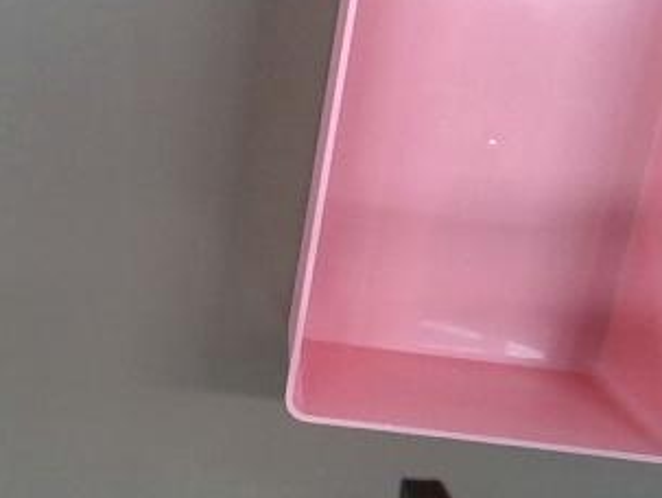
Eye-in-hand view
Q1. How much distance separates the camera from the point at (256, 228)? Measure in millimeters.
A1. 571 mm

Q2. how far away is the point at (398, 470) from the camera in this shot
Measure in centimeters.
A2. 64.0 cm

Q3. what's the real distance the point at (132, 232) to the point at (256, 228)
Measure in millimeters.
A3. 84 mm

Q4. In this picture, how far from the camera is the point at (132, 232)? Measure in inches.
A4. 22.1 in

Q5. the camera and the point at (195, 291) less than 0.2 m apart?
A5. No

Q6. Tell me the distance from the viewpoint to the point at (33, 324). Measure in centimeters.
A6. 57.1 cm

